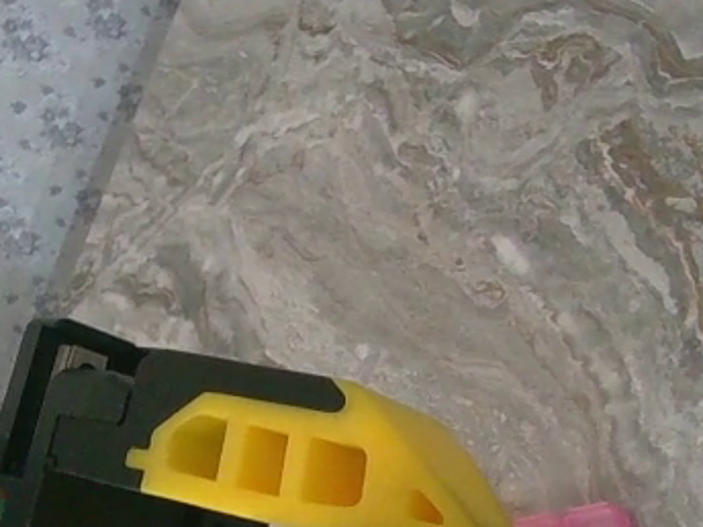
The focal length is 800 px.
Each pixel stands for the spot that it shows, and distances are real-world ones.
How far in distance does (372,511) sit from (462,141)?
1.362 feet

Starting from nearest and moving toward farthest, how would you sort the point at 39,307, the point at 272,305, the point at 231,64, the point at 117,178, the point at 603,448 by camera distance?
the point at 603,448
the point at 272,305
the point at 231,64
the point at 117,178
the point at 39,307

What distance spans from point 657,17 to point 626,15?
19mm

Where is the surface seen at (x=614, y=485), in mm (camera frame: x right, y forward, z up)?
(131, 395, -111)

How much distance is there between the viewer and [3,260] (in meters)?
0.769

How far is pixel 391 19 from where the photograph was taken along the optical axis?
59.1 centimetres

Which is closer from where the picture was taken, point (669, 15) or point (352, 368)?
point (669, 15)

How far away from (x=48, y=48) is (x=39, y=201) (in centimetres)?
14.6

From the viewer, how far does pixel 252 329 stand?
58.2 centimetres

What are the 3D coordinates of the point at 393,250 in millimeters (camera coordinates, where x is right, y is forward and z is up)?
(27, 526, 8)

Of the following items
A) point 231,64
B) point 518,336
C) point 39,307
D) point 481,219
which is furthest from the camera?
point 39,307

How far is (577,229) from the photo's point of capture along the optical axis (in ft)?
1.482

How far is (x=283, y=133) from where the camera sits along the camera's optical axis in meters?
0.626

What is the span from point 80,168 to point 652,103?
570mm

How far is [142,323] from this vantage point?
663 mm

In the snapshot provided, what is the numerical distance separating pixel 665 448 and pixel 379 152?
0.903 ft

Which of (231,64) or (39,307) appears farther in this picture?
(39,307)

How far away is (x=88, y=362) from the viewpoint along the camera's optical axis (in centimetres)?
16.5

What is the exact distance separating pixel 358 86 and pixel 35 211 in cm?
37.9

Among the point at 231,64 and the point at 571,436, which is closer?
the point at 571,436

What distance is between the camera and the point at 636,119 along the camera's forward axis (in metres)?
0.450

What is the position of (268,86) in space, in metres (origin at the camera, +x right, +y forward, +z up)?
(-0.067, 0.653, 0.142)

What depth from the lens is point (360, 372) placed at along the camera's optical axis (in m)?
0.511
